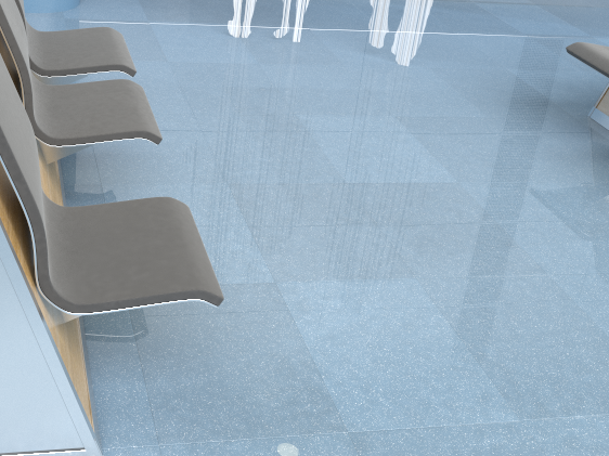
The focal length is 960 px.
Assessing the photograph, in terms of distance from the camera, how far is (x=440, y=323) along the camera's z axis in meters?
3.04

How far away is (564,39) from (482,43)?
0.66 meters

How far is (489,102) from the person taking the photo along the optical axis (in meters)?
5.02

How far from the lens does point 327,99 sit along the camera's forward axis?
15.6 ft

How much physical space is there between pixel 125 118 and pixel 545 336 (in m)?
1.51

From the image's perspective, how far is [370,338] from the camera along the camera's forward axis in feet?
9.56

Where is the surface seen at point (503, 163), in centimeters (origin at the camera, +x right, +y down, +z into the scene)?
(87, -29, 430)

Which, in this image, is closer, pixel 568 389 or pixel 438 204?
pixel 568 389

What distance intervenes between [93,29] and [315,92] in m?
1.29

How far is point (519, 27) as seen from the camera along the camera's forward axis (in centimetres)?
648

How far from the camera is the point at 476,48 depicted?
5909mm

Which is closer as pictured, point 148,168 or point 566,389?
point 566,389

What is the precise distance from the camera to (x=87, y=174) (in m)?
3.65

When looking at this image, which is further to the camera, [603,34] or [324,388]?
[603,34]

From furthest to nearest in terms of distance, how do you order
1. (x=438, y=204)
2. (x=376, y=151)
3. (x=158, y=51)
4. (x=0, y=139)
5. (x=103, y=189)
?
(x=158, y=51)
(x=376, y=151)
(x=438, y=204)
(x=103, y=189)
(x=0, y=139)

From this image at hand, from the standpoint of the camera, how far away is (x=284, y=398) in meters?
2.60

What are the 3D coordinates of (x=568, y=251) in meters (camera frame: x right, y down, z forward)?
(0.96, 0.09, 3.61)

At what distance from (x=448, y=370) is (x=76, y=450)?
1.11 meters

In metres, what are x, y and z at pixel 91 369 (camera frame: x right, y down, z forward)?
(-0.58, 0.39, 2.58)

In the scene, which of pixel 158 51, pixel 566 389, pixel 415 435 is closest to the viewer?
pixel 415 435

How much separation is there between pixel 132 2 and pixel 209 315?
3535 millimetres

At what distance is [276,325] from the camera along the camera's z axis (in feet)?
9.53

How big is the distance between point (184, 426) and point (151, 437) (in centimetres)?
10
